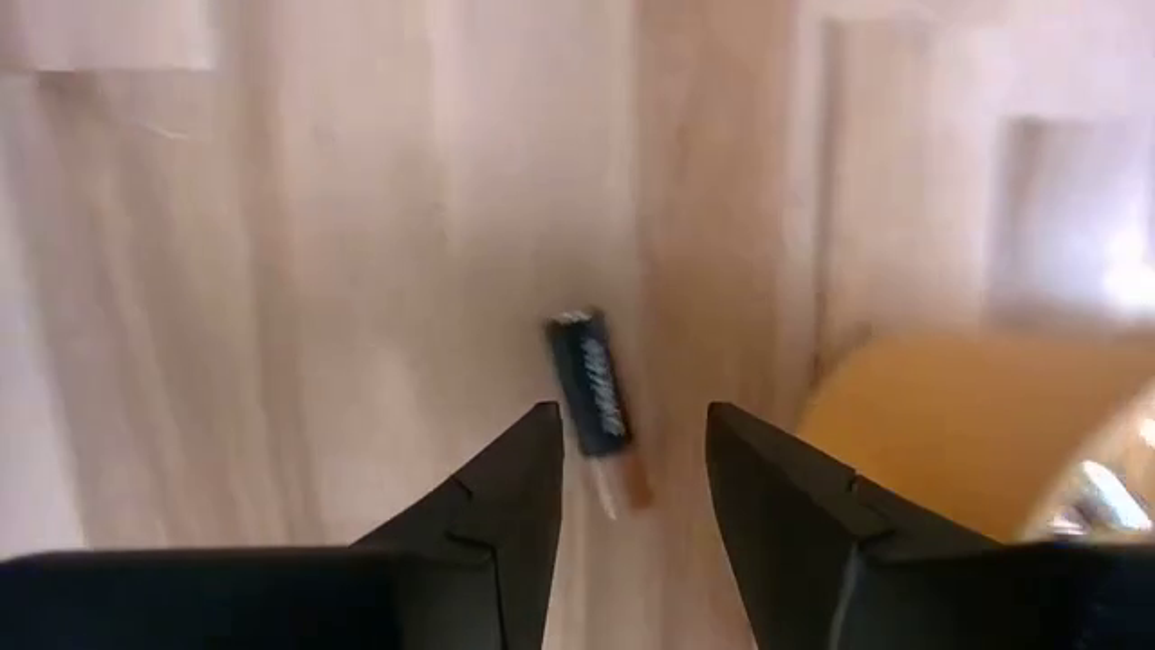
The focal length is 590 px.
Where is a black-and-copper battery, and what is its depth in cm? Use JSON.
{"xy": [574, 331], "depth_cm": 13.5}
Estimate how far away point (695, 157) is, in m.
0.136
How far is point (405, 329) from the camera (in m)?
0.135
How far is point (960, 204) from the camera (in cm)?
14.5
